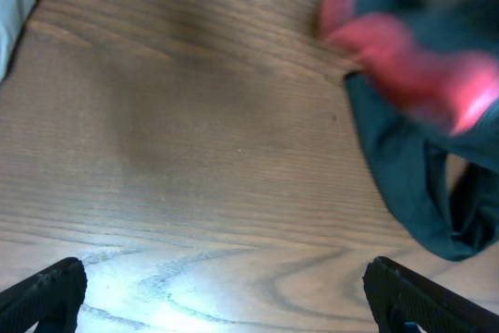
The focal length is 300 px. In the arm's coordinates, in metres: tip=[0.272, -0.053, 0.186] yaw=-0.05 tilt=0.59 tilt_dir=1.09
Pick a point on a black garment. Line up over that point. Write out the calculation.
Black garment: pixel (456, 222)
Going straight down, the gripper lands at: (169, 216)
Gap right in the image ≈ 0.336 m
Gap up in the image ≈ -0.012 m
Image right, in the arm's axes = (cos(yaw), sin(yaw)) = (cos(-0.05), sin(-0.05)) = (0.999, -0.050)
Image up, in the arm's axes = (-sin(yaw), cos(yaw)) = (0.050, 0.999)
Move = gap right · image right + gap up · image up = 0.336 · (0.999, -0.050) + (-0.012) · (0.050, 0.999) = (0.335, -0.029) m
Target = tip + move = (0.272, -0.053) + (0.335, -0.029) = (0.607, -0.082) m
Length of the move = √(0.335² + (-0.029)²) = 0.336 m
Lined up before the move (within 0.02 m)? 0.336 ≥ 0.02, so no
